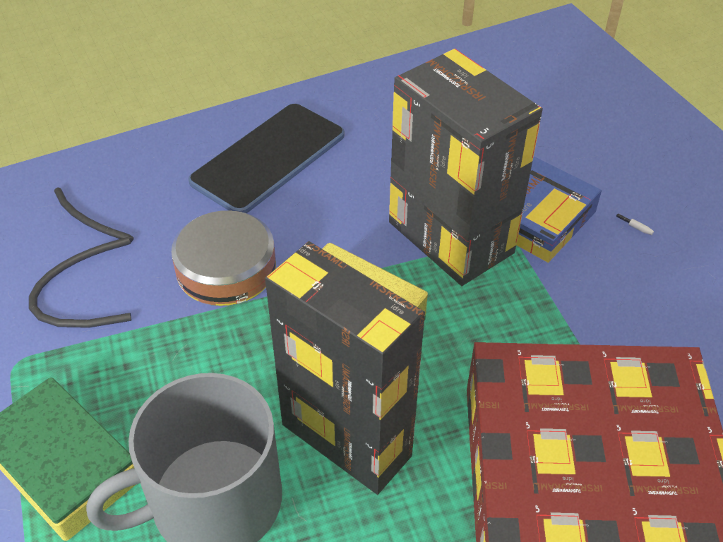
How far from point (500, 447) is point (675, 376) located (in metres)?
0.14

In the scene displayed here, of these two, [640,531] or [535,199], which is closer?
[640,531]

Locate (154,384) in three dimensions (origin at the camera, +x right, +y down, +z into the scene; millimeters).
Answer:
(-159, 88, 687)

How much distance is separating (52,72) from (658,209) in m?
1.87

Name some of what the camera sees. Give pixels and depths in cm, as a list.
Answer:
- sponge [58,456]: 60.9 cm

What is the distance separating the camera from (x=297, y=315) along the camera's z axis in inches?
21.27

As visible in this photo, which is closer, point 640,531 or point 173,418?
point 640,531

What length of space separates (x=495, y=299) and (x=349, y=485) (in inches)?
8.27

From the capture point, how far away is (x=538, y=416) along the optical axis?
596 millimetres

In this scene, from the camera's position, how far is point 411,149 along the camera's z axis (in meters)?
0.72

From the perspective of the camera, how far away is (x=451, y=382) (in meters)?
0.69

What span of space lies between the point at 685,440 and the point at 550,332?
0.16 meters

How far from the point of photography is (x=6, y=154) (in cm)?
207.3

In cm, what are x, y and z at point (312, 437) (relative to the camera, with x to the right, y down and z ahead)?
(-3.5, 12.0, 63.9)

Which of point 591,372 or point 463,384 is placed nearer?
point 591,372

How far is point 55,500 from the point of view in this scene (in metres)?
0.59

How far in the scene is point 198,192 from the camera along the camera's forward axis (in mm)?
831

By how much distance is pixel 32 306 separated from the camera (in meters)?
0.73
